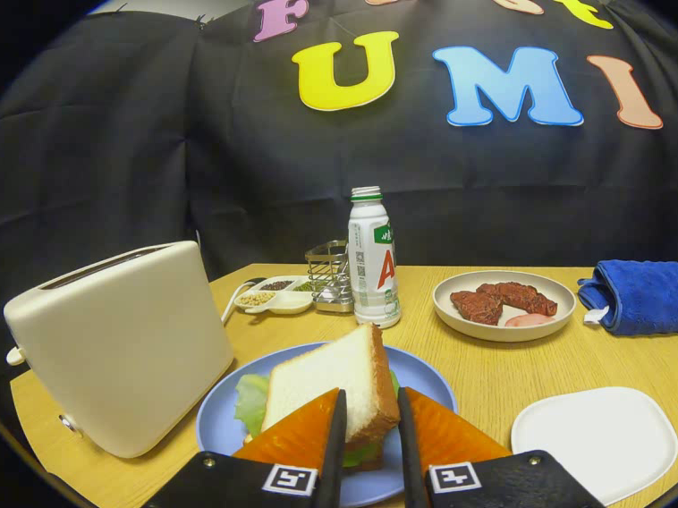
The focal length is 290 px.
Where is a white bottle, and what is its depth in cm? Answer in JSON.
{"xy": [368, 227], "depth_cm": 33.9}
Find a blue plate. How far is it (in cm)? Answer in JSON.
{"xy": [380, 482], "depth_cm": 12.8}
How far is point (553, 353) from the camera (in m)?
0.262
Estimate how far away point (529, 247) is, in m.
0.605
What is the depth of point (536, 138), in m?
0.519
